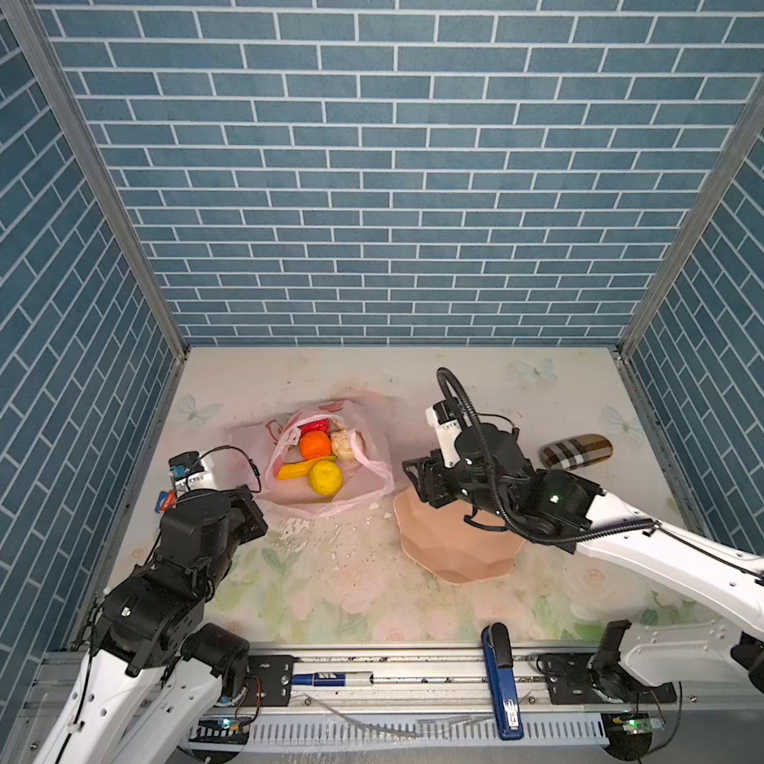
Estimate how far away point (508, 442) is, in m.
0.542
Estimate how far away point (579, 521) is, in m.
0.505
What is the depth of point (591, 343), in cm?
127.6
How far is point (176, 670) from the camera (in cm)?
62.4
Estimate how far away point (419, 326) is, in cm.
122.1
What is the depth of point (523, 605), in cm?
83.3
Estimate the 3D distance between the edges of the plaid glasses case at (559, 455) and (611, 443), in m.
0.129
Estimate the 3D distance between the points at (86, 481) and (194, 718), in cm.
49.3
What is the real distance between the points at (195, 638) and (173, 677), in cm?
7.2
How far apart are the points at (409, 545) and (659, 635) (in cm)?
40.7
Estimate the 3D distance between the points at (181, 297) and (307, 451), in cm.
51.7
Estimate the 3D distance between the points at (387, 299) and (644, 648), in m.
0.844
